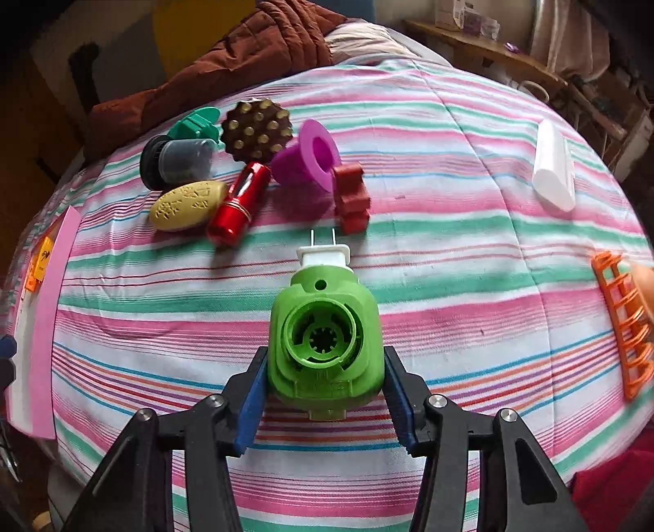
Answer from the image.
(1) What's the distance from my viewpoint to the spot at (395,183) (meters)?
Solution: approximately 0.173 m
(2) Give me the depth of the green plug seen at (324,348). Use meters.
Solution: approximately 0.097 m
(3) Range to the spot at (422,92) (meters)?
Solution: approximately 0.233 m
